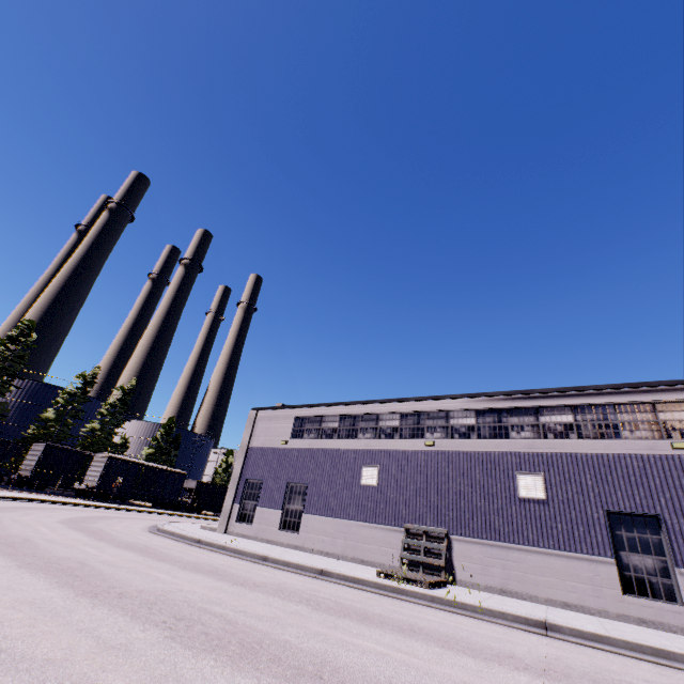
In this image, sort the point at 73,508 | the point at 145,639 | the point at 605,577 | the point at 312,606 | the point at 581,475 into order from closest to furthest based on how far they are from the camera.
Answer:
the point at 145,639
the point at 312,606
the point at 605,577
the point at 581,475
the point at 73,508

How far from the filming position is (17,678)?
3.20 meters

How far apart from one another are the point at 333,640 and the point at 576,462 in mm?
12046

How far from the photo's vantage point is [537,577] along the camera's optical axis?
40.6 ft

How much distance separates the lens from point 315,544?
57.0 ft

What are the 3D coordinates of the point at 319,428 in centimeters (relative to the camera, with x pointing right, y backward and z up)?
(-141, -2092, -526)

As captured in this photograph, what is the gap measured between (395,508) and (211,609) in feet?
37.4

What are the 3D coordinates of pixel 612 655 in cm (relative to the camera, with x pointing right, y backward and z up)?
(605, -763, -700)

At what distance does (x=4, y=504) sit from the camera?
20172mm

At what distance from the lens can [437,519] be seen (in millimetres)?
14961

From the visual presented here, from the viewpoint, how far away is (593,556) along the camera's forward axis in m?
11.9

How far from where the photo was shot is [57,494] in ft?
115

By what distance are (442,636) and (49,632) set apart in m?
6.76

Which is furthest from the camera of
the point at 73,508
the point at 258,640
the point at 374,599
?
the point at 73,508

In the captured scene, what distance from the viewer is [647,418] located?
42.5 ft

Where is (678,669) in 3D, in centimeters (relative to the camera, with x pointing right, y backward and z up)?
(720, -732, -702)

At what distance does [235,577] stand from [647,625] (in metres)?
12.6

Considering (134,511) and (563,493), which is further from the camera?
(134,511)

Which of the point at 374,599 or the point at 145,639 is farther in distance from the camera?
the point at 374,599

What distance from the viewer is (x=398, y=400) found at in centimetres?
1862

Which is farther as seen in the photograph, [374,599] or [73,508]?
[73,508]

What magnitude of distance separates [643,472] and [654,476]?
28cm

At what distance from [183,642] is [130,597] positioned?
2.42 meters
